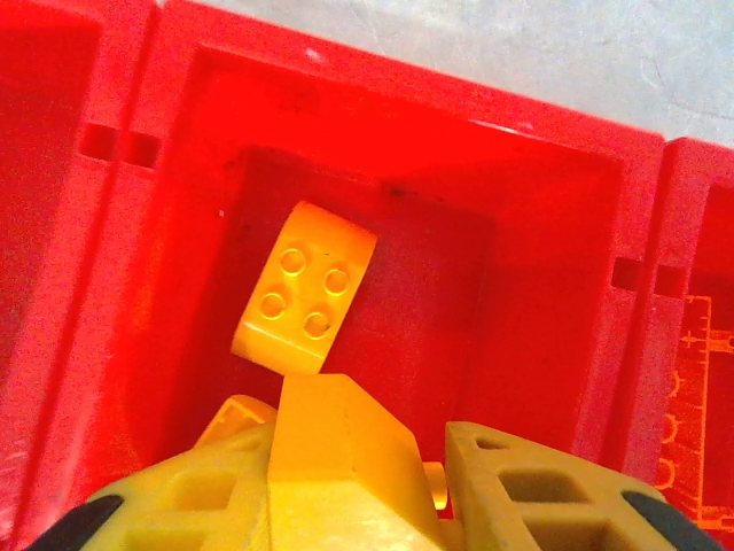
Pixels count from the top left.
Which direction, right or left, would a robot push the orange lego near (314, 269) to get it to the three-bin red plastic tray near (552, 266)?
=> right
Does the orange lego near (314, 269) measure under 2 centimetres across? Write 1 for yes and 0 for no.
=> 0
